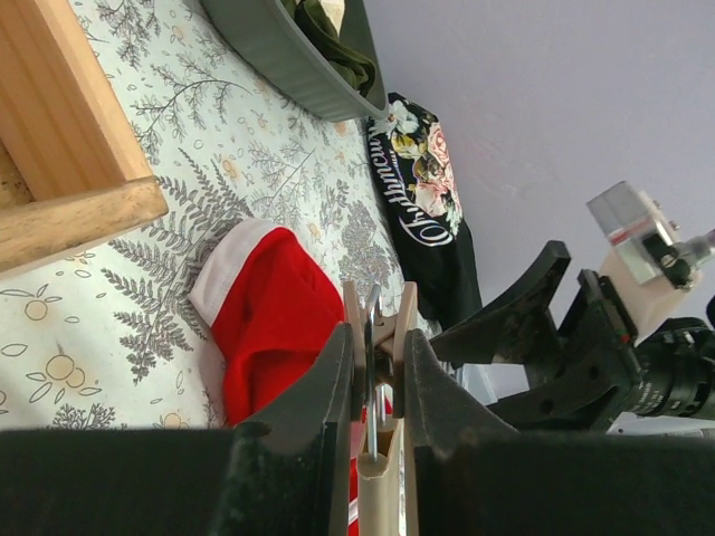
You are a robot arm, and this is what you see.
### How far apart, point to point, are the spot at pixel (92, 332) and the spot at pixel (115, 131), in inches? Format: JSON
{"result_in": 3.4}

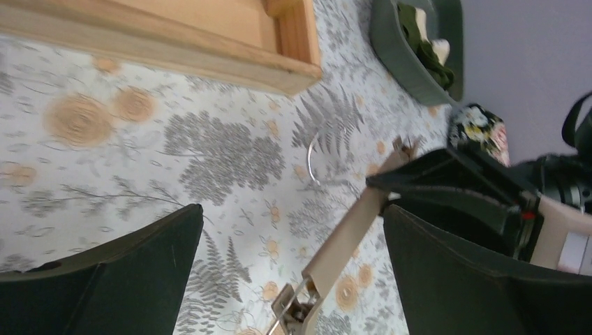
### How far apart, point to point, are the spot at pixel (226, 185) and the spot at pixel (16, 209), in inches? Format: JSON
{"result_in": 5.9}

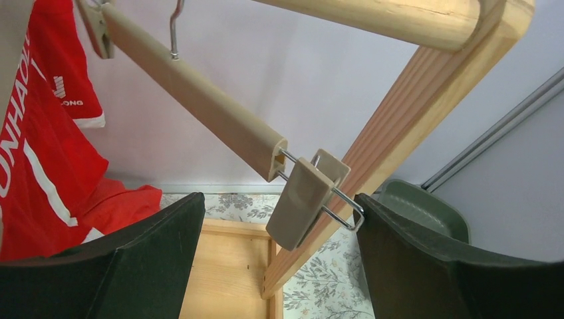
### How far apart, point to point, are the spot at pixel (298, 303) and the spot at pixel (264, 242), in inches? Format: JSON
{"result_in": 5.7}

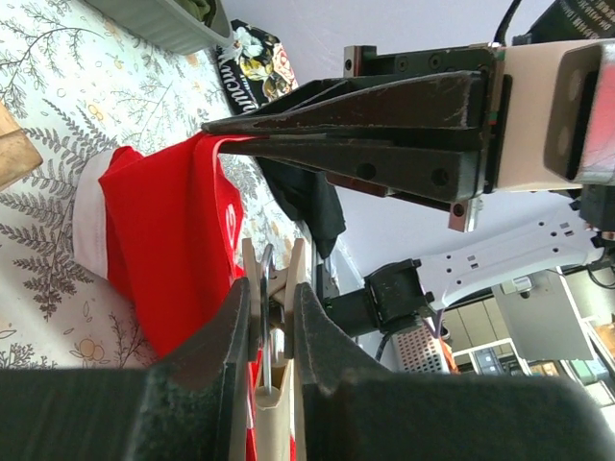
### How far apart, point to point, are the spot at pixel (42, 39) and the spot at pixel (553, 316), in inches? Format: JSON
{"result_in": 48.6}

